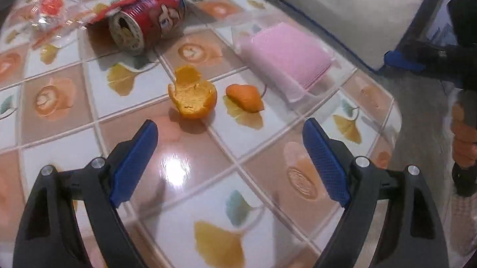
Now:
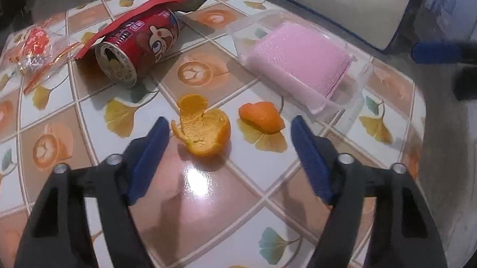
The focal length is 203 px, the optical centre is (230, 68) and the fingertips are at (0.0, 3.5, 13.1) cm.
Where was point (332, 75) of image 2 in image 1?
[313, 73]
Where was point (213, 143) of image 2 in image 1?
[200, 107]
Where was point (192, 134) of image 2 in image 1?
[183, 100]
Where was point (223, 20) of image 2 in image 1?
[226, 13]
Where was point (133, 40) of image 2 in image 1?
[146, 14]
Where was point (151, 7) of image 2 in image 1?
out of view
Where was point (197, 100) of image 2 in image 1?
[192, 72]
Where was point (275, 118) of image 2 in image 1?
[256, 100]
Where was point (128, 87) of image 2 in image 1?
[133, 55]
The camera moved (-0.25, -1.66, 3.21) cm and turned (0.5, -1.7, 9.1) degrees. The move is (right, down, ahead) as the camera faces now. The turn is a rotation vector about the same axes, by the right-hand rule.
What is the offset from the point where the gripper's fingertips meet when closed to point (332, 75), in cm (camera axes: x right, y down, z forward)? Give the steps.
Match in image 1: (313, 73)
Lens distortion: too large to triangulate
Depth ~ 19.0 cm
Right of the camera ~ 10.4 cm
Down from the camera ~ 0.8 cm
Offset = (right, down, depth) - fingertips = (10.4, 0.8, 19.0) - (0.0, 3.5, 13.1) = (10.4, -2.7, 5.9) cm
Between the fingers? no
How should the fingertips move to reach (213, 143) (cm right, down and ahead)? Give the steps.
Match in image 1: (200, 107)
Lens distortion: too large to triangulate
Depth ~ 14.5 cm
Right of the camera ~ -1.3 cm
Down from the camera ~ 5.7 cm
Offset = (right, down, depth) - fingertips = (-1.3, 5.7, 14.5) - (0.0, 3.5, 13.1) = (-1.3, 2.2, 1.4) cm
Between the fingers? no
